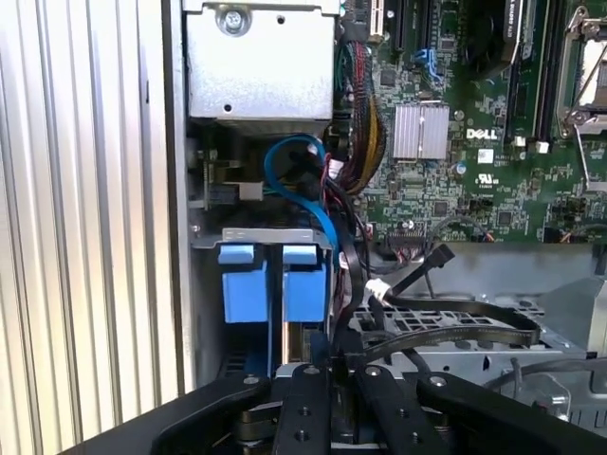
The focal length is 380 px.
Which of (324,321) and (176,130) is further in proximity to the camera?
(324,321)

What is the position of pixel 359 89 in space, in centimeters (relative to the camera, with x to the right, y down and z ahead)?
(3.4, -8.7, 22.8)

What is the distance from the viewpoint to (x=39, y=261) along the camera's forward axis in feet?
1.09

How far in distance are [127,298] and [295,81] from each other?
0.27m

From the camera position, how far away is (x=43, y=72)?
310mm

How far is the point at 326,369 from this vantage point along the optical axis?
0.392 ft

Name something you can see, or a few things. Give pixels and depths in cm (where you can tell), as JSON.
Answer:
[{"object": "circuit board", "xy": [446, 190], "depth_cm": 31.7}, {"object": "disk", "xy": [252, 283], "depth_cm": 18.6}, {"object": "blue wire", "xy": [269, 165]}]

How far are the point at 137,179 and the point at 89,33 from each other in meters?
0.12

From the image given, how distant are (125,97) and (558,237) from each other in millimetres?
393

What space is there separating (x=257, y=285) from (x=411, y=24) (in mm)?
243

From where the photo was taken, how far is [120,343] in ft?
1.15

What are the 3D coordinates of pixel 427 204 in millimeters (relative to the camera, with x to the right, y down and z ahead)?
(105, -23, 319)

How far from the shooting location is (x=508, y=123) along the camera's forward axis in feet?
1.00

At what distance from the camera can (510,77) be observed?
301 mm

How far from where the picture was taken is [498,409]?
9.1 cm

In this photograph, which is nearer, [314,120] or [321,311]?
[314,120]

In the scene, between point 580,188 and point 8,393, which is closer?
point 580,188

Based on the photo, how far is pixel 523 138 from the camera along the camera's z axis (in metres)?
0.29
